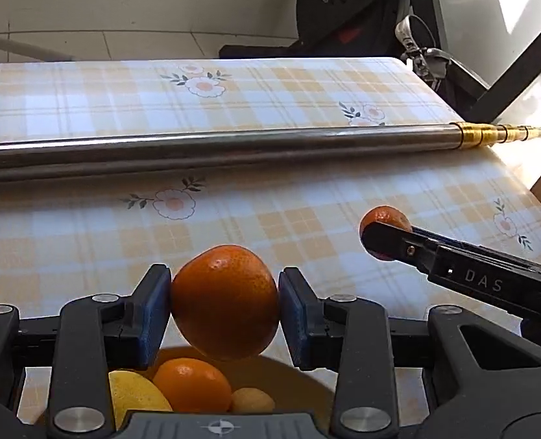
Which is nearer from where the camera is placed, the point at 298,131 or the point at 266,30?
the point at 298,131

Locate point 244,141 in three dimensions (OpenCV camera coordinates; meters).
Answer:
(-0.020, -0.061, 0.379)

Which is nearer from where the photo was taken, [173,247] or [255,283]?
[255,283]

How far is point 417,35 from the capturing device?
86.5 cm

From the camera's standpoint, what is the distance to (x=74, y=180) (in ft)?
1.091

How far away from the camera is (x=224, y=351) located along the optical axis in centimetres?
13.6

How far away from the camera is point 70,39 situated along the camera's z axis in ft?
4.166

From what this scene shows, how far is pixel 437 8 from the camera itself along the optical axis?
3.334 feet

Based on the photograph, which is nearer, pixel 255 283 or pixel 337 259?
pixel 255 283

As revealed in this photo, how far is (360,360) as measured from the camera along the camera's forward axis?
0.271 ft

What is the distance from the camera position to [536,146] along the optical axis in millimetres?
603

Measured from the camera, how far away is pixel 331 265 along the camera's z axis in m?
0.358

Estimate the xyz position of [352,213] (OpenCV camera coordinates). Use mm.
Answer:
(68, -4, 403)

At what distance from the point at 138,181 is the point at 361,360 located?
297 mm

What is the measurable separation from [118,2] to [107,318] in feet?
4.692

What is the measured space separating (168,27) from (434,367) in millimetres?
1539

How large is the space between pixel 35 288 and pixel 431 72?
2.660 ft

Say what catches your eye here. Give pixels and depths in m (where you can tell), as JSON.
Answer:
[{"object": "small yellowish fruit", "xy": [254, 400], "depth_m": 0.242}, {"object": "orange", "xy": [225, 301], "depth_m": 0.130}, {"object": "long steel pole", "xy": [102, 160], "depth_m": 0.329}, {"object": "yellow bowl", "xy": [300, 376]}, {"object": "lemon", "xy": [134, 392], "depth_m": 0.196}]
